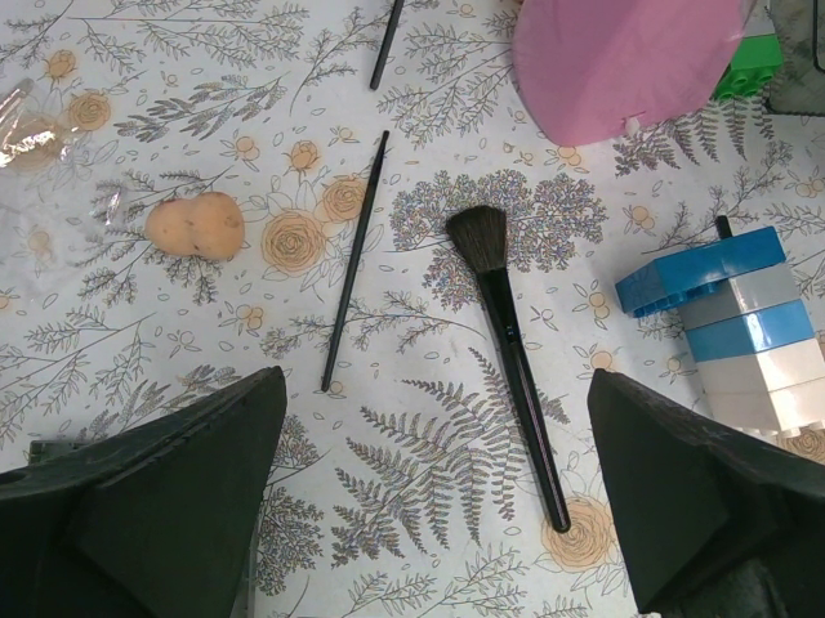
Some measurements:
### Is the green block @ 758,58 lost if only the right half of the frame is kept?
No

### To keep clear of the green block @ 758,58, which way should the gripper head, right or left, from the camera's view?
Left

